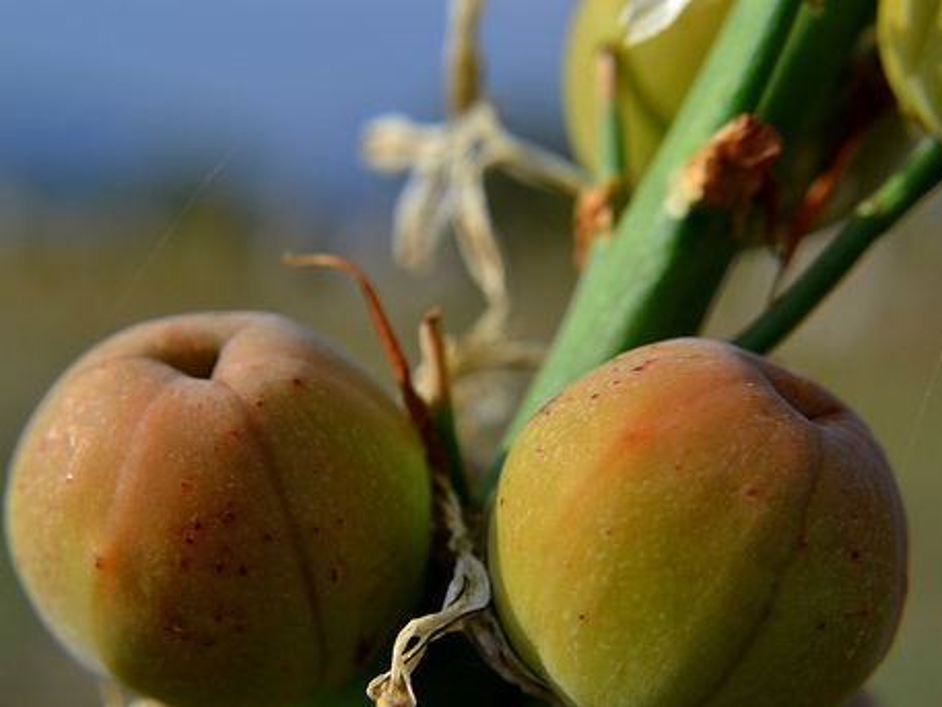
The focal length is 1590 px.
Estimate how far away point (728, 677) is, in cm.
4.2
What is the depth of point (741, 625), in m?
0.041
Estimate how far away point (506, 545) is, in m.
0.044
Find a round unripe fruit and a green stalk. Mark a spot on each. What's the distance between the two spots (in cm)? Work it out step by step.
Round unripe fruit: at (219, 514), depth ~ 4.3 cm
Green stalk: at (852, 244), depth ~ 4.7 cm
Gap across the image ~ 2.0 cm
Depth gap = 4.7 - 4.3 = 0.4 cm
Distance = sqrt(gap across the image**2 + depth gap**2) = sqrt(2.0**2 + 0.4**2) = 2.0 cm
